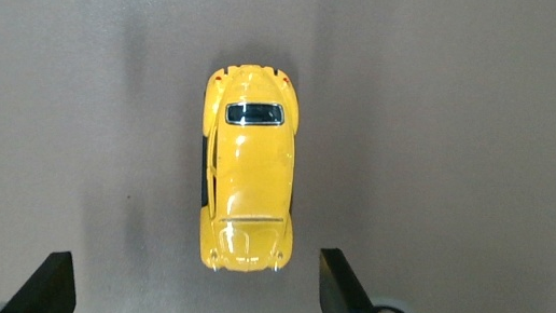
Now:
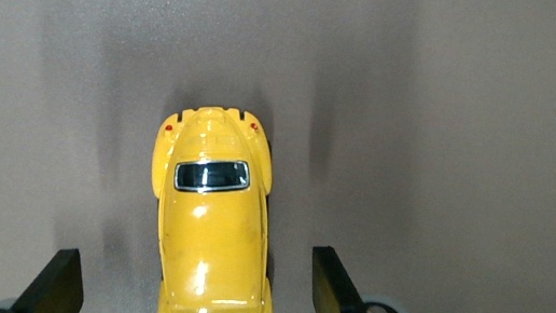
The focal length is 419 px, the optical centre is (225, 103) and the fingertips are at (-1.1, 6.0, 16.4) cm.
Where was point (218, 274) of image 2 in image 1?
[254, 192]
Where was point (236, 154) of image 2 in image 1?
[273, 99]
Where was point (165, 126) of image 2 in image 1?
[214, 77]
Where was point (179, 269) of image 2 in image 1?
[224, 187]
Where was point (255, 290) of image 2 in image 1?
[284, 206]
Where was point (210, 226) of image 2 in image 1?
[251, 152]
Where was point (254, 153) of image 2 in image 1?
[286, 100]
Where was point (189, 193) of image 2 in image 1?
[236, 126]
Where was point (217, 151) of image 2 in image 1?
[258, 96]
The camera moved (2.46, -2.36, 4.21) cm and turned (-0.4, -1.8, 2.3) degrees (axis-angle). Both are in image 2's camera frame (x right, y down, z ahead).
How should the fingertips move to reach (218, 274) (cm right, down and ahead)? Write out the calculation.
Same point in image 1: (254, 192)
Lens distortion: small
Corrected for the turn = (254, 192) rotated by (0.4, 1.8, -2.3) degrees = (271, 188)
Shift in y = 188 − 274 = -86 px
Pixels from centre = 188 − 103 = 85 px
Depth = (focal length × move down − pixels from centre × move ahead) / shift = (419 × (-2.36) − 85 × 4.21) / (-86) = (-988.84 − 357.85) / (-86) = -1346.69 / (-86) = 15.7 cm
Right of the camera = (x − centre x) × depth / focal length = (218 − 225) × 15.7 / 419 = -0.3 cm
Down from the camera = (y − centre y) × depth / focal length = (274 − 103) × 15.7 / 419 = 6.4 cm
Offset = (right, down, depth) − fingertips = (-0.3, 6.4, 15.7) − (-1.1, 6.0, 16.4) = (0.8, 0.4, -0.7) cm
Between the fingers? yes
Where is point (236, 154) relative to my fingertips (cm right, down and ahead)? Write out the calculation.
Same point in image 1: (273, 99)
Lens distortion: small
Corrected for the turn = (273, 99) rotated by (0.4, 1.8, -2.3) degrees = (286, 94)
Shift in y = 94 − 154 = -60 px
Pixels from centre = 94 − 103 = -9 px
Depth = (focal length × move down − pixels from centre × move ahead) / shift = (419 × (-2.36) − (-9) × 4.21) / (-60) = (-988.84 − (-37.89)) / (-60) = -950.95 / (-60) = 15.8 cm
Right of the camera = (x − centre x) × depth / focal length = (236 − 225) × 15.8 / 419 = 0.4 cm
Down from the camera = (y − centre y) × depth / focal length = (154 − 103) × 15.8 / 419 = 1.9 cm
Offset = (right, down, depth) − fingertips = (0.4, 1.9, 15.8) − (-1.1, 6.0, 16.4) = (1.5, -4.1, -0.6) cm
Between the fingers? no
